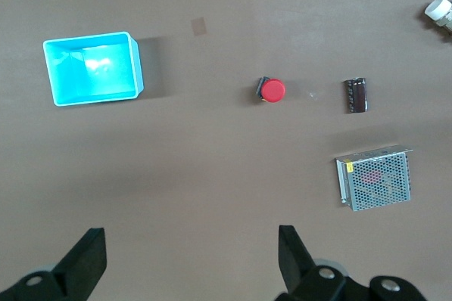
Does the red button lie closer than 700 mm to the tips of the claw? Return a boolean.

true

